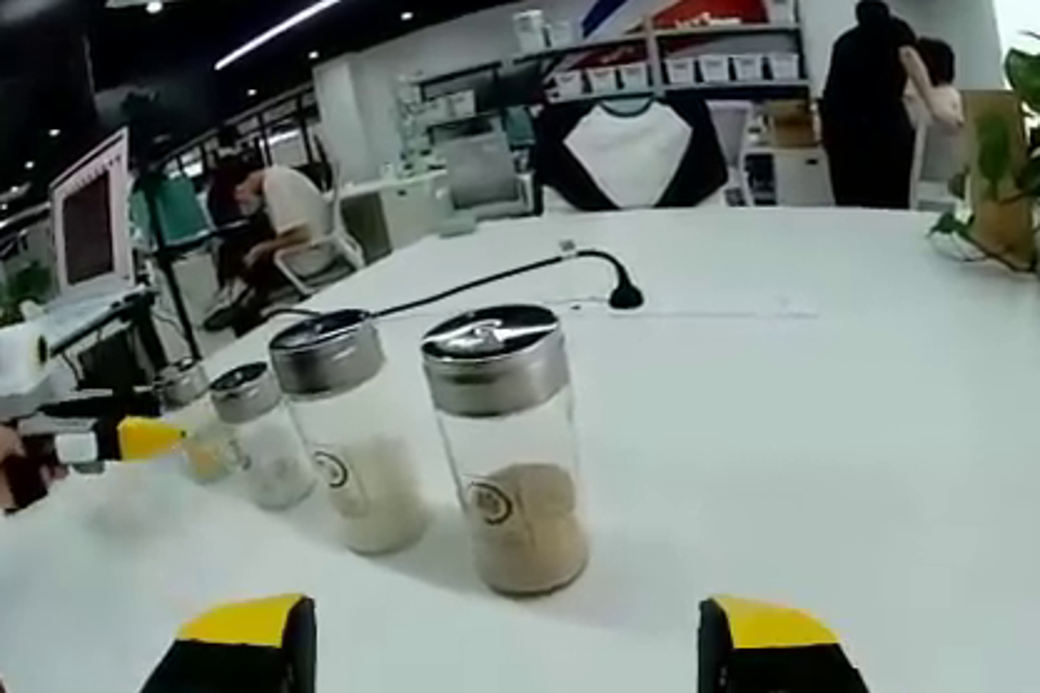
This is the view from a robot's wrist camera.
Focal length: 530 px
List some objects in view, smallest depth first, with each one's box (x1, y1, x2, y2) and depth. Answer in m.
- computer monitor: [50, 130, 135, 292], 0.618 m
- office chair: [708, 100, 753, 207], 1.798 m
- brown cardboard box: [763, 100, 818, 150], 2.267 m
- office chair: [274, 165, 367, 299], 2.313 m
- white storage bin: [768, 52, 801, 82], 3.568 m
- white storage bin: [731, 52, 766, 82], 3.736 m
- white storage bin: [663, 57, 698, 87], 4.037 m
- white storage bin: [616, 62, 651, 92], 4.337 m

